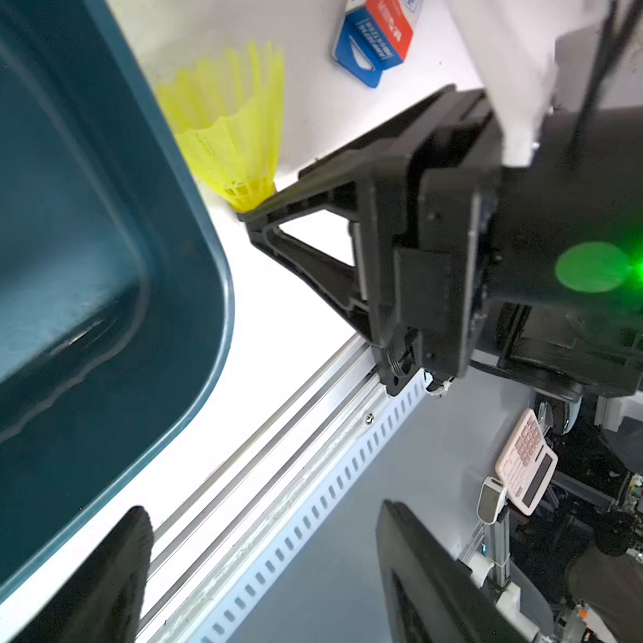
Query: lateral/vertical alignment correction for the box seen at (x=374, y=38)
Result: Correction is 6.3 centimeters right and 13.0 centimeters up.
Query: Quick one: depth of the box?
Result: The depth is 21.8 centimeters.
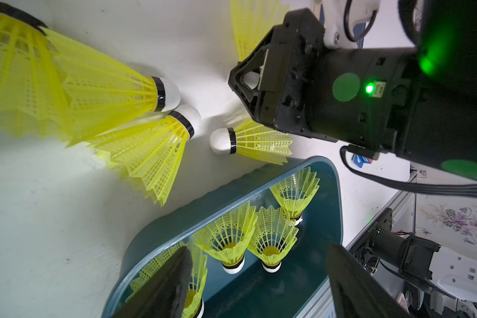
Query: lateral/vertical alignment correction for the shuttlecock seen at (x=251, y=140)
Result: Correction is 1.1 centimeters left and 0.8 centimeters up.
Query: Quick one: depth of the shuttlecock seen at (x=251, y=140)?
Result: The depth is 19.1 centimeters.
